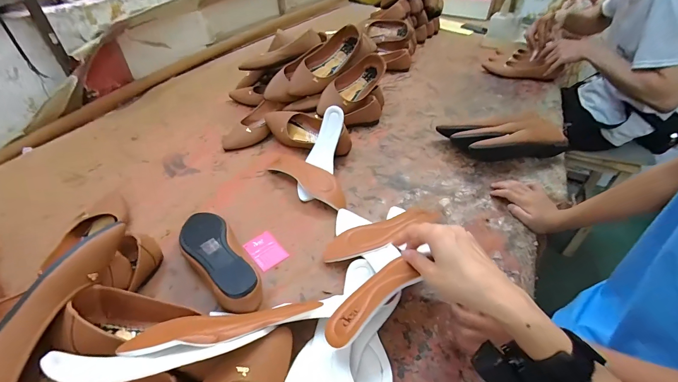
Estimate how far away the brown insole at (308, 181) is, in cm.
67.5
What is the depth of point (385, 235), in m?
0.549
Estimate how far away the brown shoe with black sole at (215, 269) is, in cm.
49.9
